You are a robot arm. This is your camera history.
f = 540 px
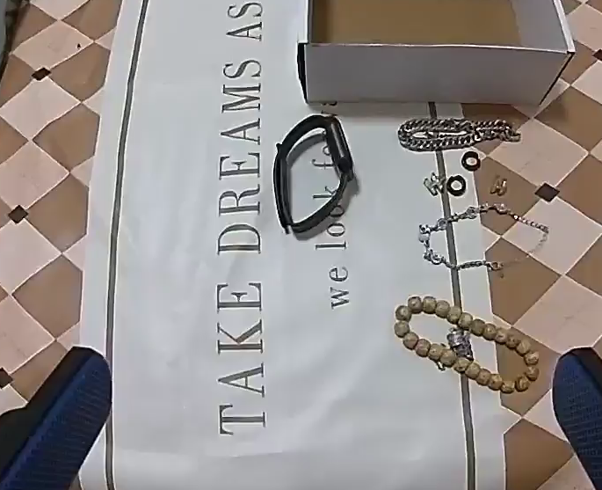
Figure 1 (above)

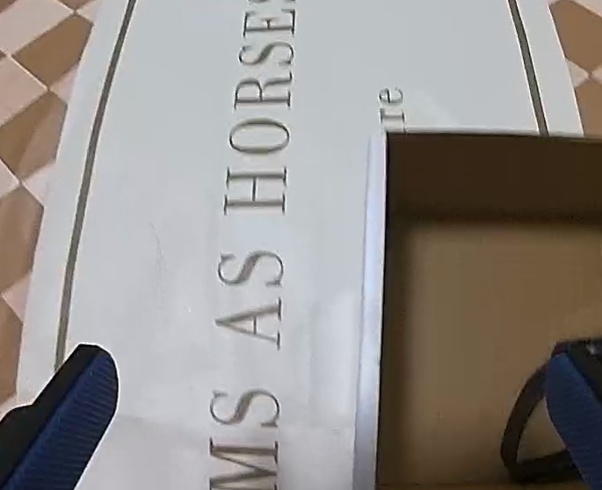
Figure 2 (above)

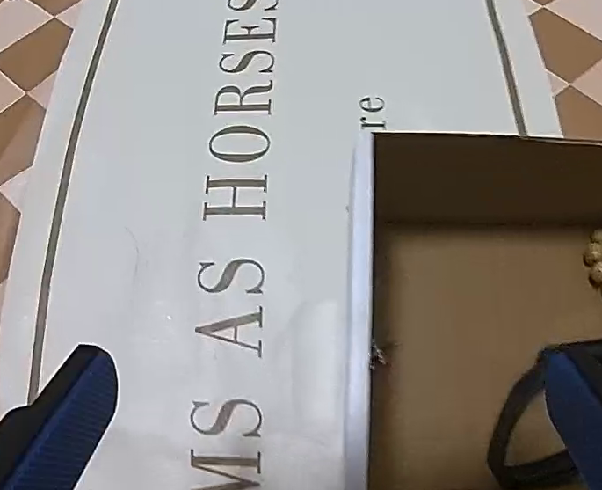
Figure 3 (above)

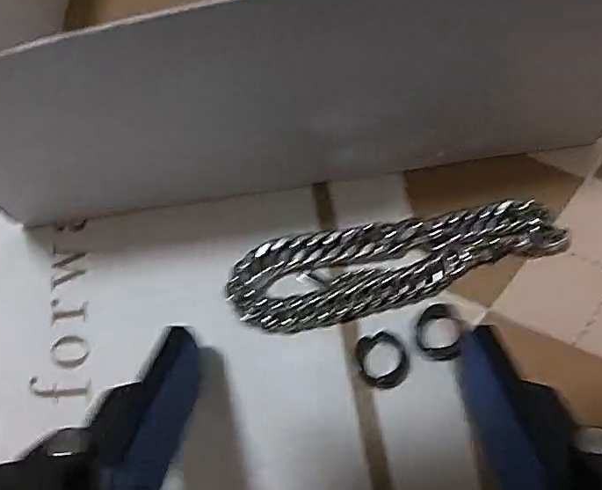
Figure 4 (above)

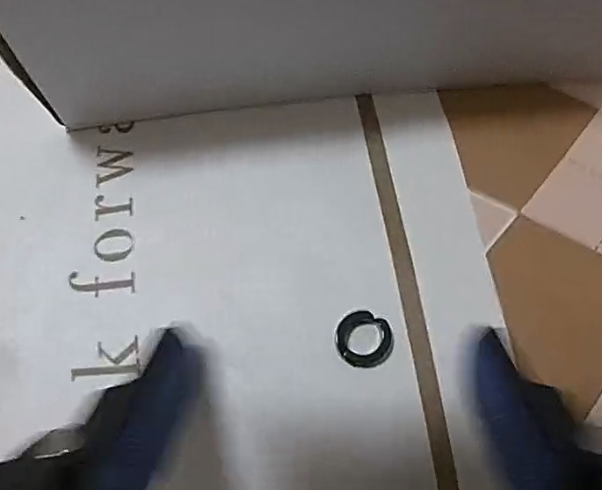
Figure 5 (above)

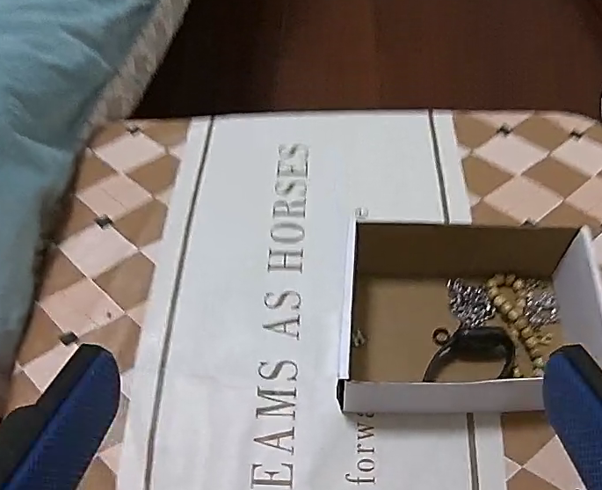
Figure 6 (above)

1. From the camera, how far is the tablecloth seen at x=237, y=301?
431 millimetres
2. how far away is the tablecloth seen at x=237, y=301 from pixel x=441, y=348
164 millimetres
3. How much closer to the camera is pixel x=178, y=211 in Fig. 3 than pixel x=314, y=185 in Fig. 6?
253 millimetres
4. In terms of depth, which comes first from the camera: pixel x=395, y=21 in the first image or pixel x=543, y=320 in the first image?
pixel x=543, y=320 in the first image
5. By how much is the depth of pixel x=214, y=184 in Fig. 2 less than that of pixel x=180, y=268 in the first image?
101 millimetres
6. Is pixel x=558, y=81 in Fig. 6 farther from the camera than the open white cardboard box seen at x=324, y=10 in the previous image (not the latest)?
yep
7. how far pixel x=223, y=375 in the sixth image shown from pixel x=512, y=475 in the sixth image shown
222 millimetres
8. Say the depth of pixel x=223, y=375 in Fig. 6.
395 millimetres
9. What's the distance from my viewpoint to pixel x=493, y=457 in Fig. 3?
193 millimetres
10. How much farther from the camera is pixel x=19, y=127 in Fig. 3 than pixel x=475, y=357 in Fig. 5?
152 millimetres
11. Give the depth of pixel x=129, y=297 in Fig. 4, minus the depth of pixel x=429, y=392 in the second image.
-68 millimetres
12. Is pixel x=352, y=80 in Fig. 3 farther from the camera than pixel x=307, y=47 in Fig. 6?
nope
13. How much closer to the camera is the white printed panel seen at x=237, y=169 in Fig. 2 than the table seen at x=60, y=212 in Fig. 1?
114 millimetres
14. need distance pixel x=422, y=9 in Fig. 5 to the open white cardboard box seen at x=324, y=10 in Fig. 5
25 millimetres
